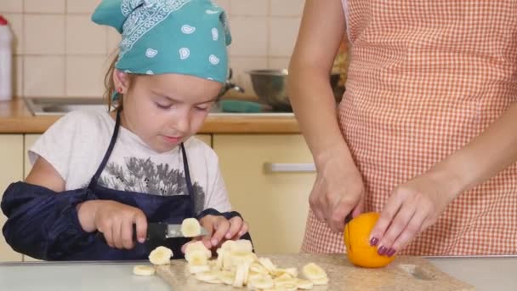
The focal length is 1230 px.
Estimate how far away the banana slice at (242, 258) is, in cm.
139.3
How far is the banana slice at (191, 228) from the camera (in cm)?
147.6
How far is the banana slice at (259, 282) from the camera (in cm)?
133.2
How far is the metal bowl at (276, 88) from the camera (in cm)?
269.2
